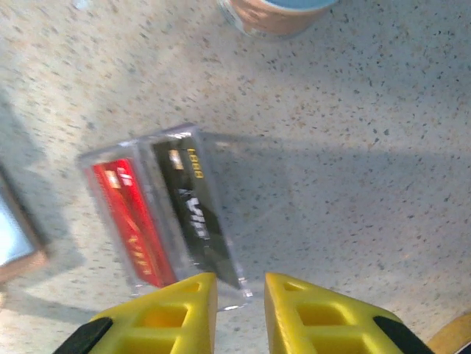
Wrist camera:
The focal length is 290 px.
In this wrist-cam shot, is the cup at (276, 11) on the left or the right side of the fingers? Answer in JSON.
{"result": "right"}
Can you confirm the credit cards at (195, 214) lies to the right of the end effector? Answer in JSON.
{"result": false}
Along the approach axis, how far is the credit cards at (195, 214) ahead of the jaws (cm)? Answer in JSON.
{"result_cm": 6.3}
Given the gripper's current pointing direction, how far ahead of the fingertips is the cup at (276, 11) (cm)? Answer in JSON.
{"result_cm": 8.8}
